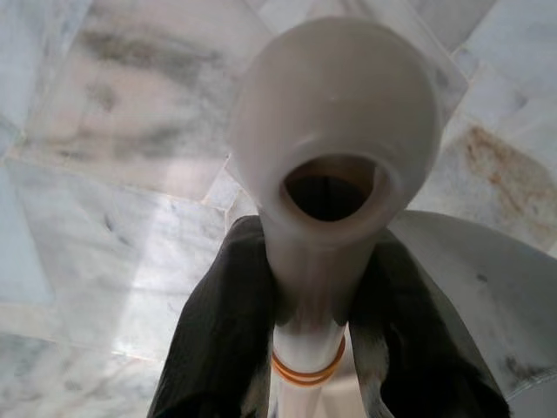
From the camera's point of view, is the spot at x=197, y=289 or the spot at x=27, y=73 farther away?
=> the spot at x=27, y=73
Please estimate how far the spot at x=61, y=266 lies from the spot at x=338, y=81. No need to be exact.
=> approx. 28 inches
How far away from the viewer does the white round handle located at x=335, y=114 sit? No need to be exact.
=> approx. 2 inches
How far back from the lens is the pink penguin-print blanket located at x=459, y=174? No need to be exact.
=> I don't see the pink penguin-print blanket anywhere in the frame.
